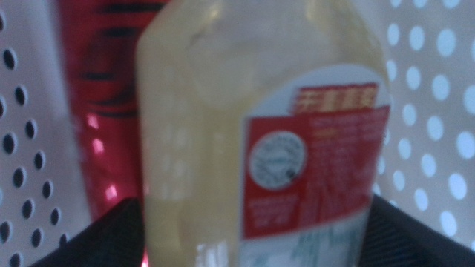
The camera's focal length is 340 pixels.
- Forward gap along the gripper's axis between gripper tips and the yellow bottle near (233, 55)? Answer in m. Tell me briefly.
- 0.05 m in the pointing direction.
- Find the gripper displacement, left-right and up-down in the camera view, that aligns it with the yellow bottle near (233, 55). Answer in m. Answer in a sentence.
- 0.01 m left and 0.05 m up should do it.
